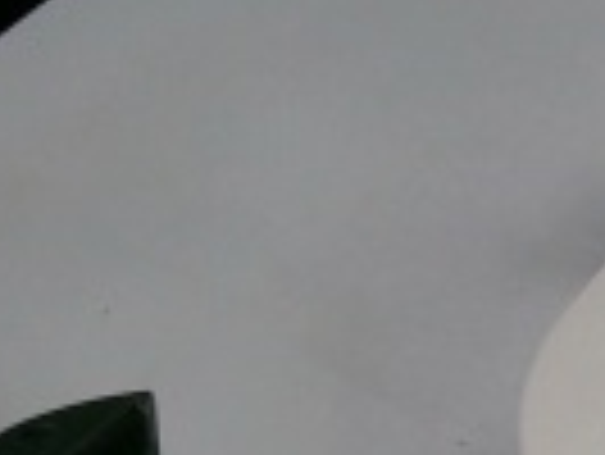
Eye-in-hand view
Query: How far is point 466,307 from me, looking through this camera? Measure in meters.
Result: About 0.289 m
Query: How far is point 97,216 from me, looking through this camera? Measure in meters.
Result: About 0.416 m
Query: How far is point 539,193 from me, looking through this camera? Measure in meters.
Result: About 0.310 m
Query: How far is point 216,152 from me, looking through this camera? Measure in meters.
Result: About 0.412 m
